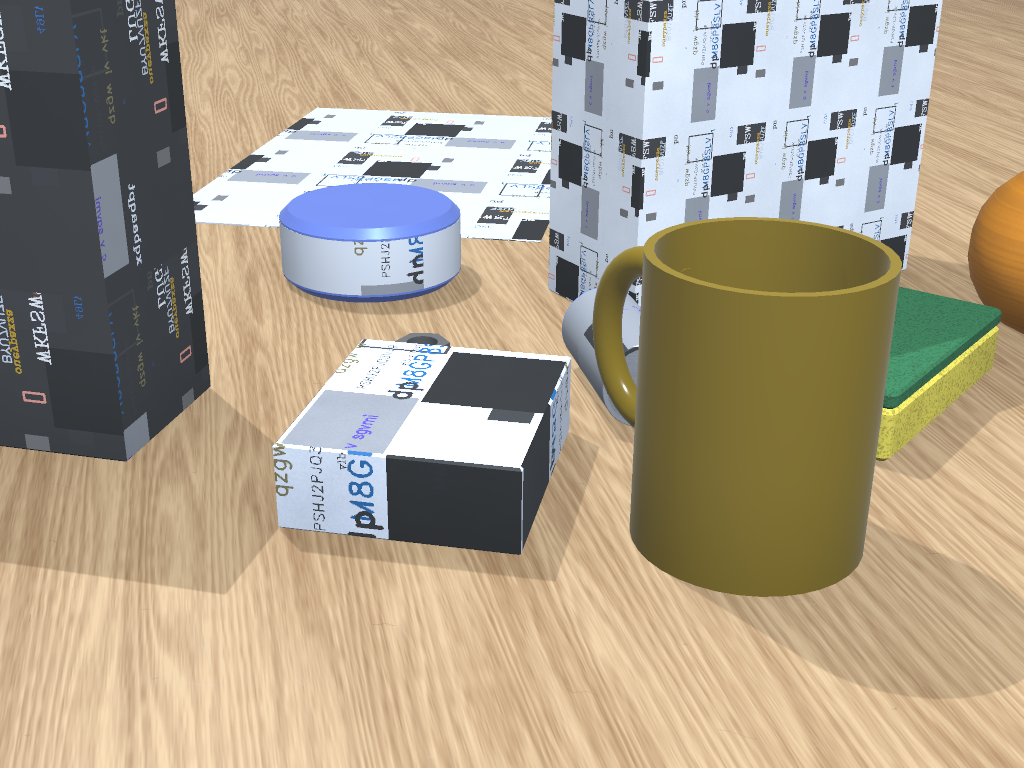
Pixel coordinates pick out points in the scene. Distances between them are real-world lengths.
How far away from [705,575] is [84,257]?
219 mm

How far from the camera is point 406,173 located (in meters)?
0.803

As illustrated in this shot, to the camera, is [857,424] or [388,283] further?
[388,283]

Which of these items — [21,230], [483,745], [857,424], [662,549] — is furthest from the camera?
[21,230]

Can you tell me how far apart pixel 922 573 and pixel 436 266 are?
285 millimetres

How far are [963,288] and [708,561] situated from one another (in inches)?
12.03

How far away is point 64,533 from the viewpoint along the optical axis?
0.404 metres

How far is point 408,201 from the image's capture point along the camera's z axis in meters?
0.620

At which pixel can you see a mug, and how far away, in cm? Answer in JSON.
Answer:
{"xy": [752, 397], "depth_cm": 35.0}

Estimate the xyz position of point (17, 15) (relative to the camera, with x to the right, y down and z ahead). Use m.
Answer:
(-0.148, -0.110, 0.391)

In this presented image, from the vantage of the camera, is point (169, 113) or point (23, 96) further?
point (169, 113)

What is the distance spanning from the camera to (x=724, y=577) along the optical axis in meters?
0.374

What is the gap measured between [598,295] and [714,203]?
15.0 centimetres

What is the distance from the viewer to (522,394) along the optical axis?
43.0 cm

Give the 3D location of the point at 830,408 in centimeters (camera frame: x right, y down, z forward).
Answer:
(8.6, 0.7, 35.3)

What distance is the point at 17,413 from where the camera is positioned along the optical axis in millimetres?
450

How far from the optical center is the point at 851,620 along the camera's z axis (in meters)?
0.364

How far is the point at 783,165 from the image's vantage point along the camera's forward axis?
1.878 feet
